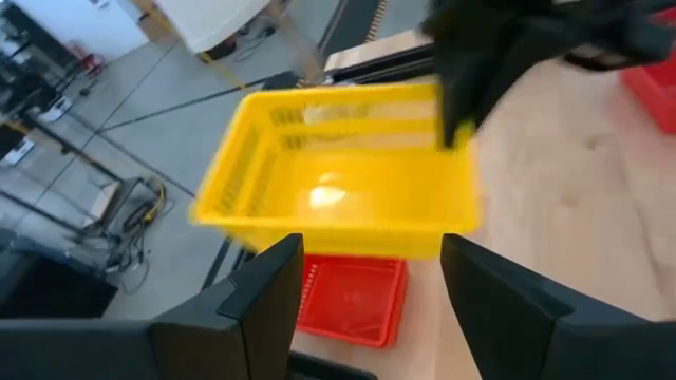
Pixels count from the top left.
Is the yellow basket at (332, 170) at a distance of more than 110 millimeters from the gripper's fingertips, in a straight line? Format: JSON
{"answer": true}
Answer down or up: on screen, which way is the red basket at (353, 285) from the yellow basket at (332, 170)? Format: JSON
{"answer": "down"}
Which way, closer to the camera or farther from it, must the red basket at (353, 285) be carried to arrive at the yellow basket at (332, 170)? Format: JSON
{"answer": "closer"}
